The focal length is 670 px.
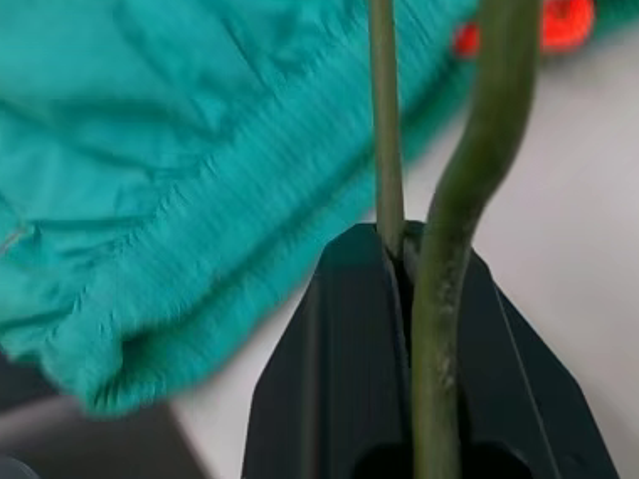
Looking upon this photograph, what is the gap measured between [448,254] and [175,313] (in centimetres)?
9.1

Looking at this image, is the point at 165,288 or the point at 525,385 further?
the point at 165,288

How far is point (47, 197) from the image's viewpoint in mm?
145

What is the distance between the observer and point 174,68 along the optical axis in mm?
139

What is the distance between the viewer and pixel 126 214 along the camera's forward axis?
14.2 centimetres

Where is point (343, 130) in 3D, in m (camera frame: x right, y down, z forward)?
(0.005, -0.023, 0.135)

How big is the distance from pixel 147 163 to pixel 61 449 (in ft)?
0.689

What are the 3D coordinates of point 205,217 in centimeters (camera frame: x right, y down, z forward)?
(-2.4, -0.5, 14.0)

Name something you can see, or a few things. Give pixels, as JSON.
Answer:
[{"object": "wire", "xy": [379, 29]}, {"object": "orange tag", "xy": [547, 21]}]

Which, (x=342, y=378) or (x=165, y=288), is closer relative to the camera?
(x=342, y=378)

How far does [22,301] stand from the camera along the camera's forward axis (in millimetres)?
149

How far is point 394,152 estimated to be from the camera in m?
0.090

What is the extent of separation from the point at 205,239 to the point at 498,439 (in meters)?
0.091

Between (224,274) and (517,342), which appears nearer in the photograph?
(517,342)

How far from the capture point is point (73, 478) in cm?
30.4

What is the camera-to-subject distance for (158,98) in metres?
0.140

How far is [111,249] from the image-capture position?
0.144 meters
